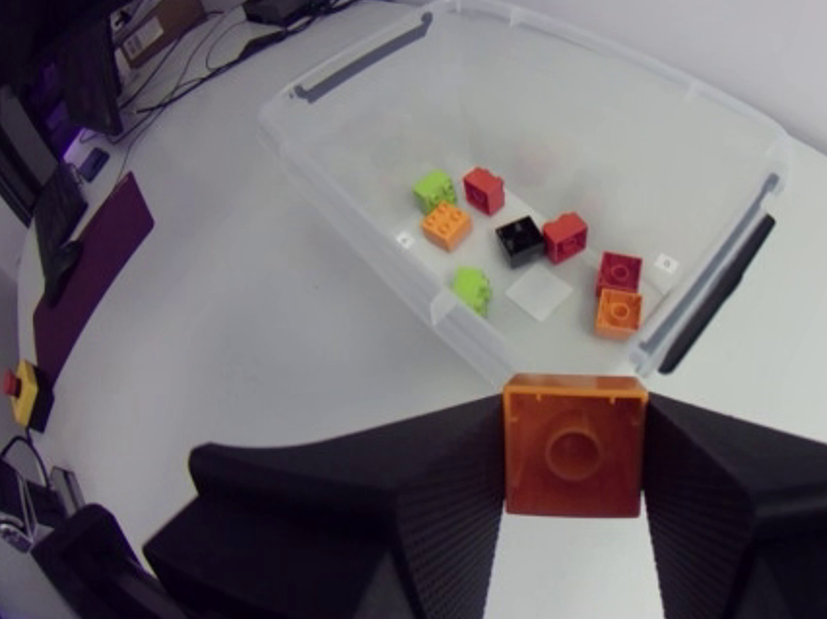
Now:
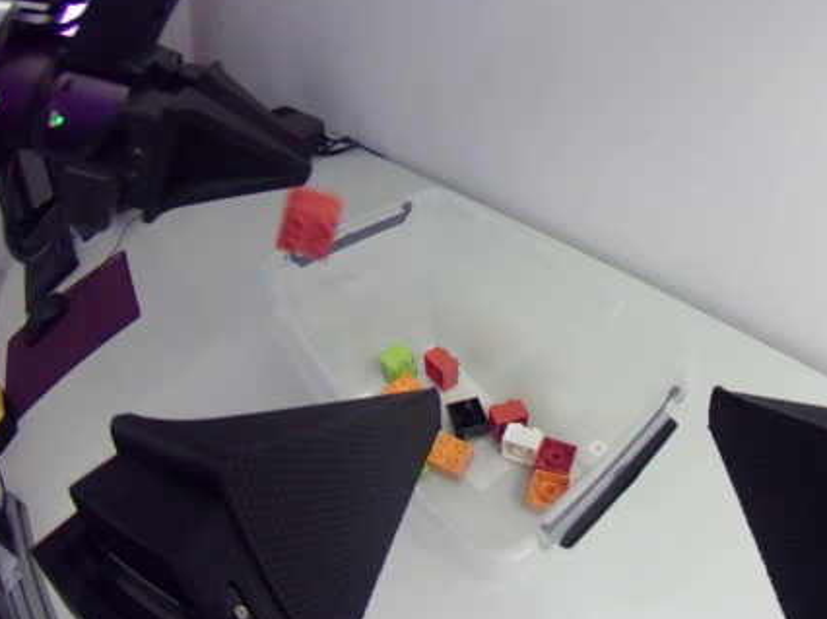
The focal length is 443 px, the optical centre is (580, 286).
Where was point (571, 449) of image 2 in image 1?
[636, 263]
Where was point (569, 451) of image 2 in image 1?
[634, 265]
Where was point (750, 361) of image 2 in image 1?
[815, 174]
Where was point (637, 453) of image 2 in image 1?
[737, 254]
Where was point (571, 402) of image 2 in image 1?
[634, 214]
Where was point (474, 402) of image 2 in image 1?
[526, 222]
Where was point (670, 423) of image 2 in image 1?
[768, 221]
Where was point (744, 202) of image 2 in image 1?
[802, 4]
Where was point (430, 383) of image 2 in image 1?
[472, 209]
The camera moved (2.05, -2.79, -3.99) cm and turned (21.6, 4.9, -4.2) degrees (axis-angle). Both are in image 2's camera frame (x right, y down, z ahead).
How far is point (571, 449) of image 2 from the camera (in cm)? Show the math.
Same point in image 1: (636, 263)
Lens distortion: too large to triangulate
Depth by eye ≈ 37.0 cm
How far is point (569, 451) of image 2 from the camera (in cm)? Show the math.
Same point in image 1: (634, 265)
Lens distortion: too large to triangulate
Depth by eye ≈ 37.0 cm
